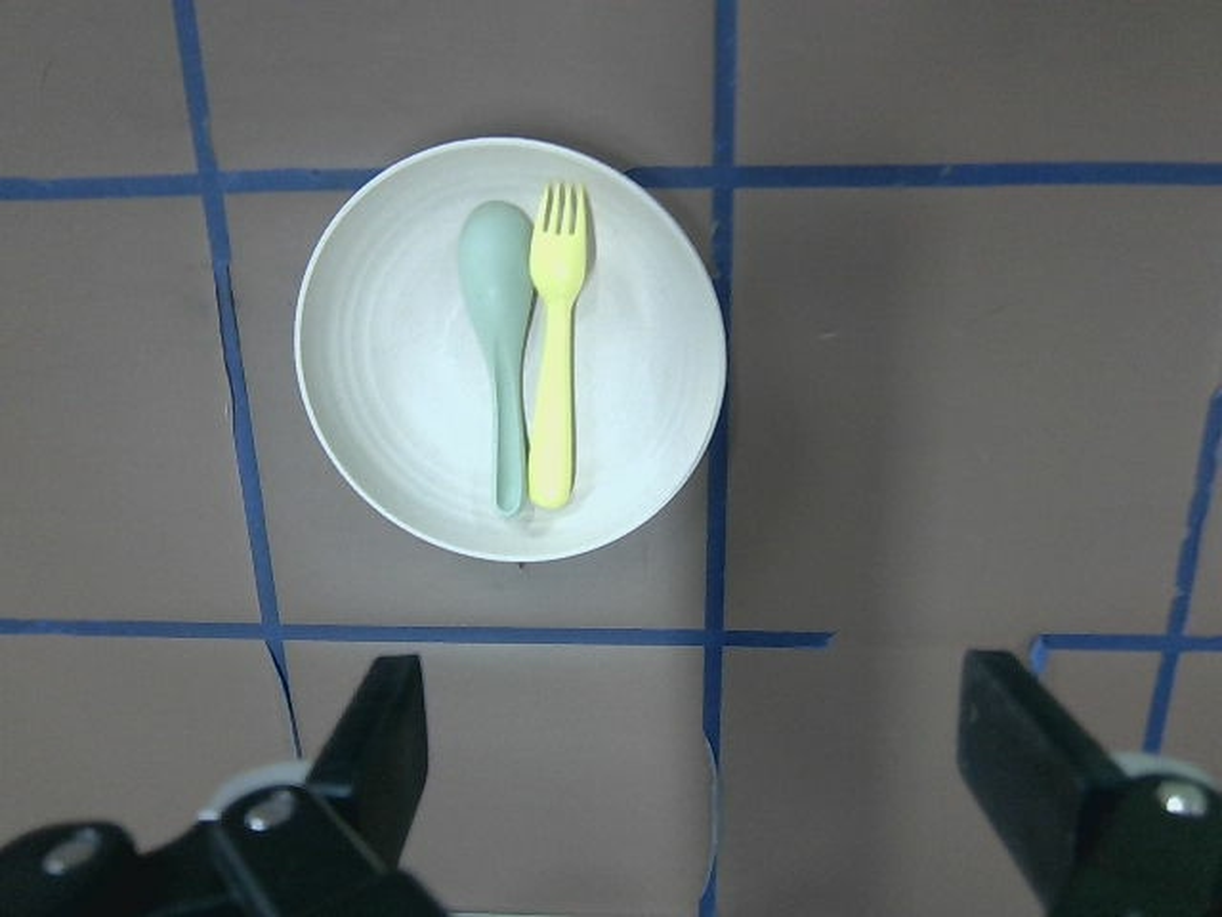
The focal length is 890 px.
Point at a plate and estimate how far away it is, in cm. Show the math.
Position in the image: (392, 377)
Endpoints: (296, 349), (724, 349)
Apparent span = 724 - 296 = 428 px
True span ≈ 19.6 cm
Depth = focal length × true span / apparent span = 890 × 19.6 / 428 = 40.8 cm
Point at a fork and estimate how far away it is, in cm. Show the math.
Position in the image: (558, 239)
Endpoints: (556, 507), (559, 184)
Apparent span = √((559 - 556)² + (507 - 184)²) = 323 px
True span ≈ 15.1 cm
Depth = focal length × true span / apparent span = 890 × 15.1 / 323 = 41.6 cm
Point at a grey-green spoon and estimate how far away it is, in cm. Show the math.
Position in the image: (493, 239)
Endpoints: (495, 201), (495, 499)
Apparent span = 499 - 201 = 298 px
True span ≈ 14.3 cm
Depth = focal length × true span / apparent span = 890 × 14.3 / 298 = 42.7 cm
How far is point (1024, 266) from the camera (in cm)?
41.2
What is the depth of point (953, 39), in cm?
38.5
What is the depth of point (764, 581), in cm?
46.6
